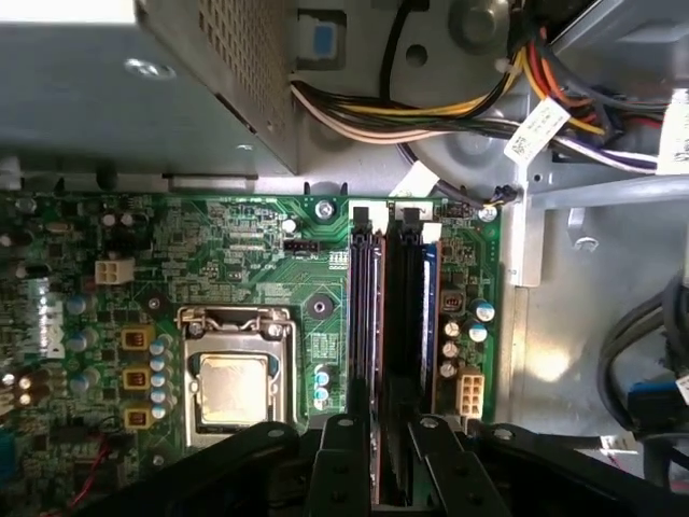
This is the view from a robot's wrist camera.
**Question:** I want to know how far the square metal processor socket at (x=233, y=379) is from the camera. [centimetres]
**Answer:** 19

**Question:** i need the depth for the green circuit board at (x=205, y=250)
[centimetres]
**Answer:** 19

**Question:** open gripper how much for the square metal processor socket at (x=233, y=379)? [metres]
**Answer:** 0.03

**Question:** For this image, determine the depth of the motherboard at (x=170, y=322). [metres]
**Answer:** 0.19

